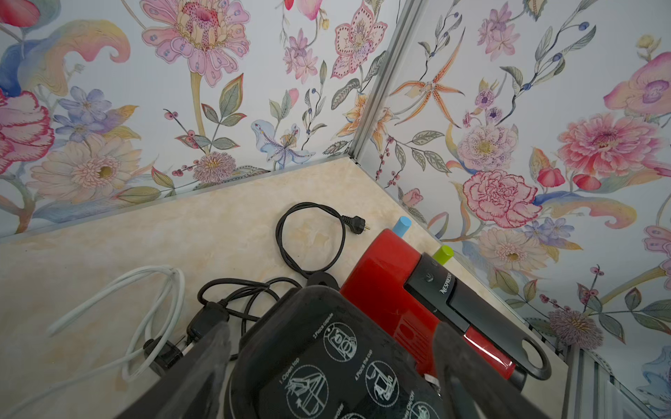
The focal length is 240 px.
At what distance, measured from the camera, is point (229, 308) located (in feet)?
1.207

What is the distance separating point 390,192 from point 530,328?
1.589 feet

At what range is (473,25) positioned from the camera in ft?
1.688

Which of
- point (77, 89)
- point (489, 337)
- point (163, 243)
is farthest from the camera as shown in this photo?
point (163, 243)

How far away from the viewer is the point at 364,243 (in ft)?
1.804

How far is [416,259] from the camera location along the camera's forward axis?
0.281 meters

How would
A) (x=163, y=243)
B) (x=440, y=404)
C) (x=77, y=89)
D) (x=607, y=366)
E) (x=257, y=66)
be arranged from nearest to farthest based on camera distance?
1. (x=440, y=404)
2. (x=77, y=89)
3. (x=163, y=243)
4. (x=257, y=66)
5. (x=607, y=366)

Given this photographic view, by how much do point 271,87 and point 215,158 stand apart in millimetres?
185

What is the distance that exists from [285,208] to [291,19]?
34.7 cm

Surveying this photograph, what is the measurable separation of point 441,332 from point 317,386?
80mm

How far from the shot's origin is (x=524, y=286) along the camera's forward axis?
23.20 inches

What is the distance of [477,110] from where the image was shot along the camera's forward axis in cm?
55.4

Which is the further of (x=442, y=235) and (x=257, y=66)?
(x=442, y=235)

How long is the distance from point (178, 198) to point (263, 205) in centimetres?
16.4

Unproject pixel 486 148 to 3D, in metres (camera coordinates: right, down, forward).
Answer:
(0.360, -0.137, 0.563)

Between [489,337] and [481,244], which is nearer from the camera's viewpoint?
[489,337]

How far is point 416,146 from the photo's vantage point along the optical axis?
27.09 inches

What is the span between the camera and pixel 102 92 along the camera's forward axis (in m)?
0.320

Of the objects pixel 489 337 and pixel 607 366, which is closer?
pixel 489 337

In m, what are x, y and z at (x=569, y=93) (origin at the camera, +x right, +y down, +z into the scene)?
(0.439, -0.205, 0.443)

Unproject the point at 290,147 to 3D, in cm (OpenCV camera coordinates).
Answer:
(-12.3, -15.6, 63.3)

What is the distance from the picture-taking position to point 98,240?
1.216 feet

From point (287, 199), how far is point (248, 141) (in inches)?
5.92
